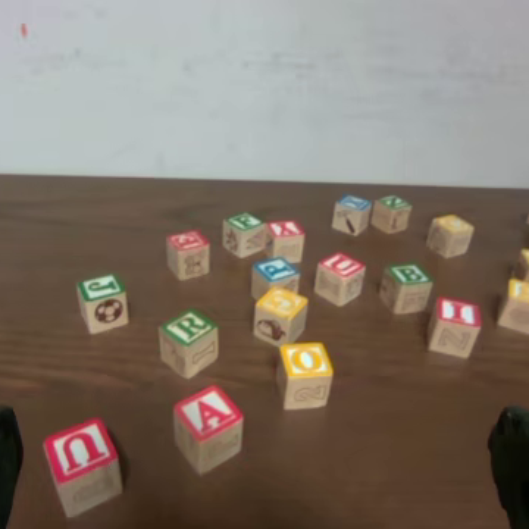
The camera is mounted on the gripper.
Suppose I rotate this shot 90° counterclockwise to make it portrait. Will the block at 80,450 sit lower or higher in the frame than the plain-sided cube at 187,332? lower
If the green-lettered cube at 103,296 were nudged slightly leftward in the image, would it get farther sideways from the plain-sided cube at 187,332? yes
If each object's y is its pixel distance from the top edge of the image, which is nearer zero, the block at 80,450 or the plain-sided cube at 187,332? the plain-sided cube
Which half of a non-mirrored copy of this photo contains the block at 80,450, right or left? left
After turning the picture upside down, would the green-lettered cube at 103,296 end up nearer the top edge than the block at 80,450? no
